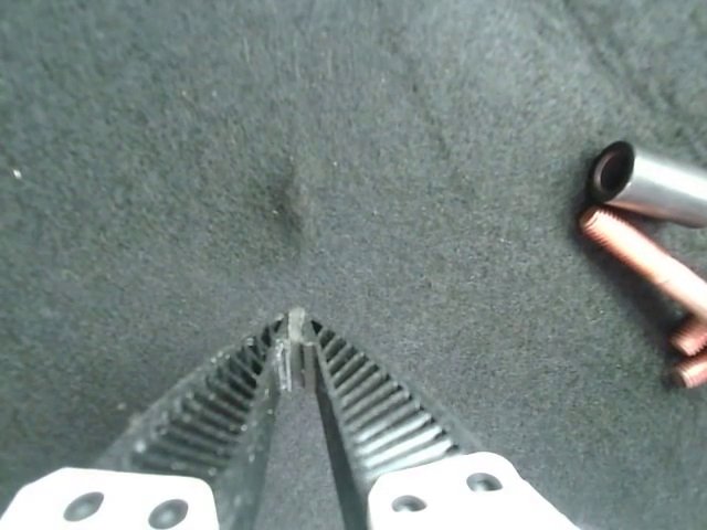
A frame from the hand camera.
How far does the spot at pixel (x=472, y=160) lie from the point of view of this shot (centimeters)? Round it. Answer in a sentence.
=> The spot at pixel (x=472, y=160) sits 14 centimeters from the camera.
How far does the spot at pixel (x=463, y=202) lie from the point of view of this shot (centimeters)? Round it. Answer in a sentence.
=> The spot at pixel (x=463, y=202) sits 14 centimeters from the camera.
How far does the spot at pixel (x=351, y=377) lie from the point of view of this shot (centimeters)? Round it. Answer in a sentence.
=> The spot at pixel (x=351, y=377) sits 10 centimeters from the camera.
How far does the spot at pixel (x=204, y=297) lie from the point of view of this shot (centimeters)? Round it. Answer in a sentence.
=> The spot at pixel (x=204, y=297) sits 13 centimeters from the camera.
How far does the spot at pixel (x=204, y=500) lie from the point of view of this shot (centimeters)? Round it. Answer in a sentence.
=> The spot at pixel (x=204, y=500) sits 7 centimeters from the camera.
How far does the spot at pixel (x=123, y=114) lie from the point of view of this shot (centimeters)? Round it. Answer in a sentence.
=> The spot at pixel (x=123, y=114) sits 12 centimeters from the camera.
